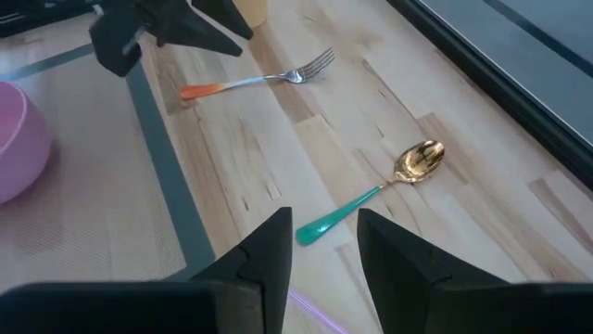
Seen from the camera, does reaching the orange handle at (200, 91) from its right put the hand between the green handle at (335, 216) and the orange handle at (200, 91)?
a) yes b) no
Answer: a
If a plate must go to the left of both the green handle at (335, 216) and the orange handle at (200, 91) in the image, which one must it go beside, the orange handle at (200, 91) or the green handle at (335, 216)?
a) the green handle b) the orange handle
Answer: b
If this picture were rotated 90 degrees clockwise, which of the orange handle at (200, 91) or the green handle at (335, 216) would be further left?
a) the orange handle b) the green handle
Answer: b
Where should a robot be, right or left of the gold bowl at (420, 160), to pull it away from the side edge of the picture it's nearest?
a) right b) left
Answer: b
